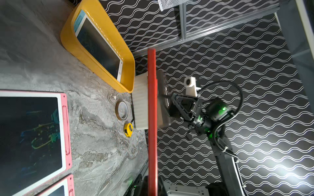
- the spot at pixel x=67, y=145 compared to the blue-and-white-framed writing tablet at pixel x=98, y=45, nearer: the spot at pixel x=67, y=145
- range to the spot at pixel x=144, y=37: 714 millimetres
- 3D distance between the blue-and-white-framed writing tablet at pixel x=98, y=45 and the spot at pixel x=193, y=175: 868 millimetres
- measured distance the spot at pixel x=261, y=23 to the spot at pixel x=67, y=145: 1090 millimetres
- the spot at pixel x=109, y=45 depth estimate: 524 millimetres
- the spot at pixel x=261, y=23 observed depth: 659 millimetres
